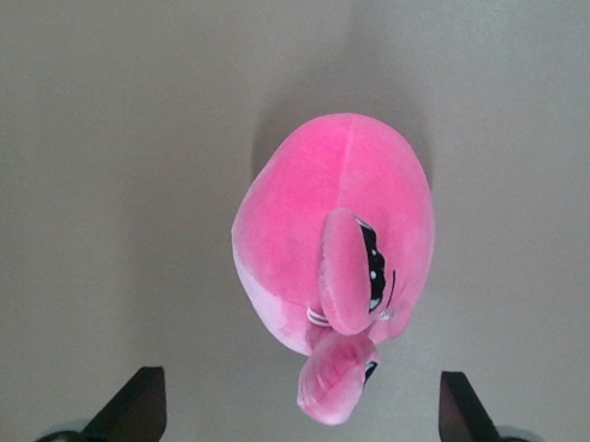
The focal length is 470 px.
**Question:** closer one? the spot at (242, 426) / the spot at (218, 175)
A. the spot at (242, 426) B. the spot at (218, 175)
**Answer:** B

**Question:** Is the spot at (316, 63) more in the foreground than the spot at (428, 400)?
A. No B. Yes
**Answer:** B

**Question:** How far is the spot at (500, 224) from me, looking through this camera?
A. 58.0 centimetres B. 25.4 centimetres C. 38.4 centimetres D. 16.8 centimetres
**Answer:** C

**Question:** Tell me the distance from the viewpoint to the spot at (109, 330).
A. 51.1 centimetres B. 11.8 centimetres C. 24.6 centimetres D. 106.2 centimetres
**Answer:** A

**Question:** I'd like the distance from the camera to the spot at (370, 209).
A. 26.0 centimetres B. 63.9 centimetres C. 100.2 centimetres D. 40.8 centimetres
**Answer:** A

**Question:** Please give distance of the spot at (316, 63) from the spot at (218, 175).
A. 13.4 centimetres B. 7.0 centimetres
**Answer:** A

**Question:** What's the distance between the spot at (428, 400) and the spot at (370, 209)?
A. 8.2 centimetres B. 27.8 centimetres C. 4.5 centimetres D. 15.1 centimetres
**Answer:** B

